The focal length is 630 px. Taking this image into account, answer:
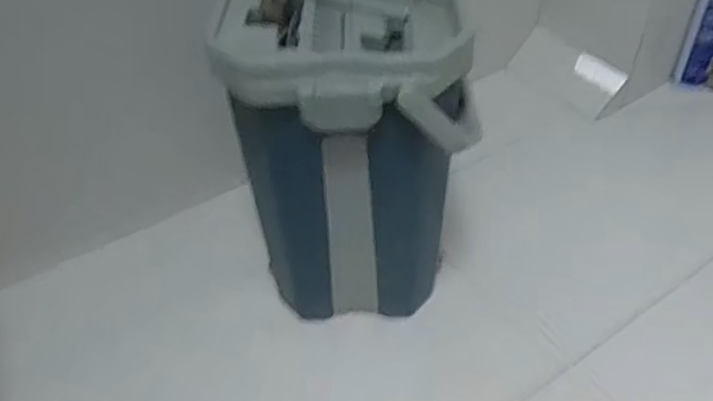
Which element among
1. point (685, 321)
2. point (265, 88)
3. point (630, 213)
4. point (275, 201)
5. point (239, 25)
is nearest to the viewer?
point (265, 88)

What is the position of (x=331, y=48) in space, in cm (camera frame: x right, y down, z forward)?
(-2.6, -16.4, 67.9)

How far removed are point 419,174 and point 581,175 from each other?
737mm

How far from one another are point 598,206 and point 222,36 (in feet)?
3.264

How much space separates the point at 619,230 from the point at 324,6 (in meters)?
0.913

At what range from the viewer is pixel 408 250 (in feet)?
2.760

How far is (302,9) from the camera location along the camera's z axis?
0.711 meters

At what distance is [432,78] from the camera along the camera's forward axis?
61.9 cm

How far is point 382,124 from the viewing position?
0.681 m

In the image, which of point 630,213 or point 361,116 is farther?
point 630,213

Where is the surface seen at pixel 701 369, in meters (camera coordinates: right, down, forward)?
(0.469, 0.230, 0.834)

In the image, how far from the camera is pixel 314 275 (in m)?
0.872

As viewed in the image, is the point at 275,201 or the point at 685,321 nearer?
the point at 275,201

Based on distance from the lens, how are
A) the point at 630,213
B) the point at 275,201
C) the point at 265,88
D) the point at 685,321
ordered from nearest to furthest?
1. the point at 265,88
2. the point at 275,201
3. the point at 685,321
4. the point at 630,213

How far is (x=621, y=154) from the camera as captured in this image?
135.3 cm

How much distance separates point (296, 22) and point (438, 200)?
286 millimetres

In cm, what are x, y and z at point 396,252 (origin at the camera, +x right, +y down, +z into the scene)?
(5.3, 6.9, 83.3)

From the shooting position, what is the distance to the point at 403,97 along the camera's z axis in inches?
23.91

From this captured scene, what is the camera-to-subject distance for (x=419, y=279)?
896 mm

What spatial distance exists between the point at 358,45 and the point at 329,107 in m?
0.123

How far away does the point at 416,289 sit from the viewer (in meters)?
0.909

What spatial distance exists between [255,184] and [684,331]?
0.621 m

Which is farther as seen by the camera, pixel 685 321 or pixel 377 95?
pixel 685 321
